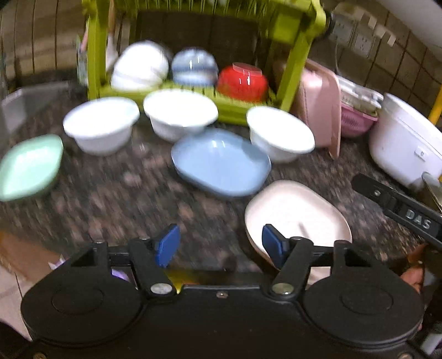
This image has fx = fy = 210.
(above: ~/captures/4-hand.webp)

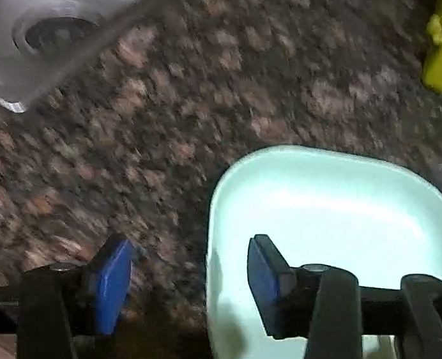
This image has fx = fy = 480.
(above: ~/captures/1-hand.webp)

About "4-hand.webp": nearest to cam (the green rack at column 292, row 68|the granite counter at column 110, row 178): granite counter
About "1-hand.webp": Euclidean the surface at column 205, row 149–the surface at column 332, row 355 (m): 0.18
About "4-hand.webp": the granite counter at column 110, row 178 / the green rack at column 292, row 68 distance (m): 0.36
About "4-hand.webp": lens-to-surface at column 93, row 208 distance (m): 0.21
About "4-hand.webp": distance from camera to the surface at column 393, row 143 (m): 0.37
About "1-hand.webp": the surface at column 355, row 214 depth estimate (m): 0.22
